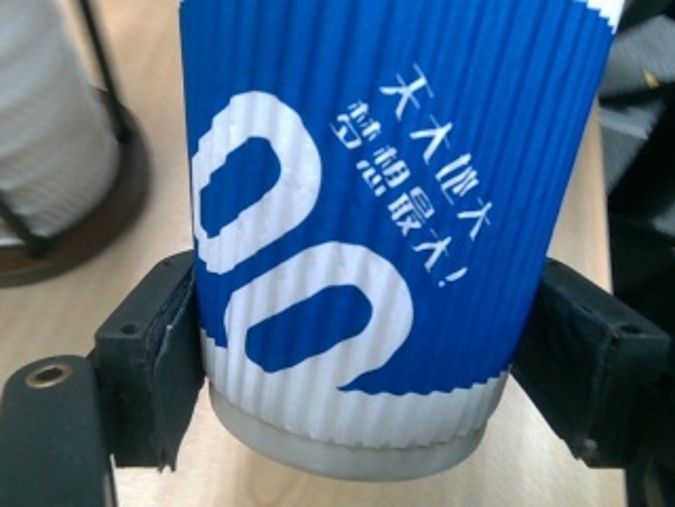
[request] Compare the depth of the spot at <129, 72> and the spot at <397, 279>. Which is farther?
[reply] Looks like the spot at <129, 72>.
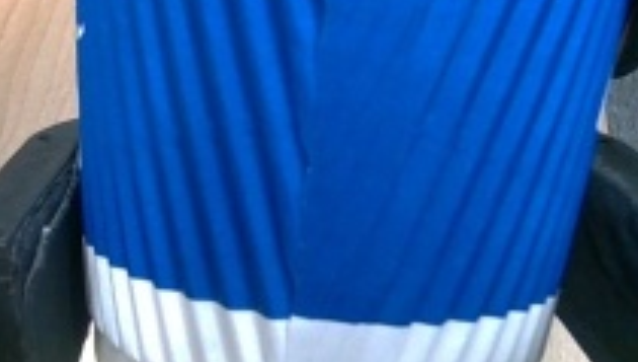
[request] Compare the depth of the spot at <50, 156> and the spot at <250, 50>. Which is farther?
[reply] Looks like the spot at <50, 156>.
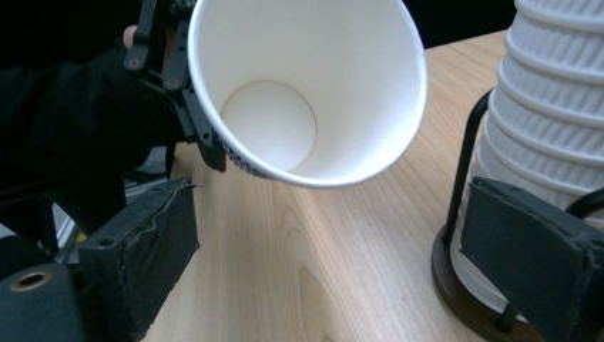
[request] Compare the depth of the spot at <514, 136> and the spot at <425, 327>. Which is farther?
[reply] Looks like the spot at <425, 327>.
